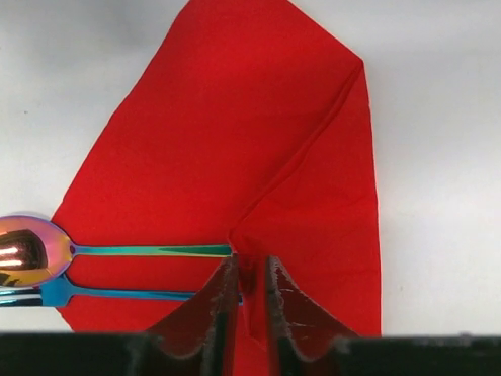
| the spoon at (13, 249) lateral offset from jaws (millimeters; use signs: + is right) | -120 |
| tool tip to the blue fork along axis (millimeters) | 25 |
| required lateral move for the blue fork | left |
